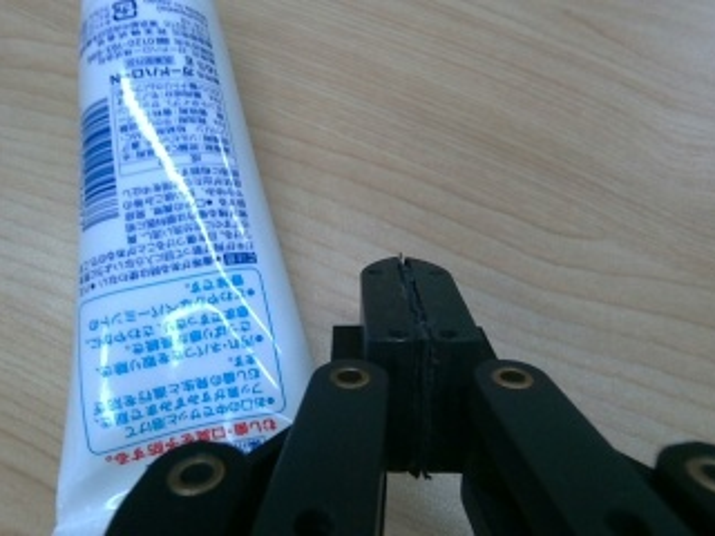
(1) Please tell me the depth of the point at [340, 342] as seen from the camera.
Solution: 0.090 m
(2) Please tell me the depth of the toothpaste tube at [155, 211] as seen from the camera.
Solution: 0.108 m
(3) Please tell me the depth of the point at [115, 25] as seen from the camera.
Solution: 0.123 m
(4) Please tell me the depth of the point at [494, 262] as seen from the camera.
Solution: 0.135 m
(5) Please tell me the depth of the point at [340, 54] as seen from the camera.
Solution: 0.171 m
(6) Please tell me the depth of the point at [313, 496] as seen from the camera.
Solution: 0.050 m
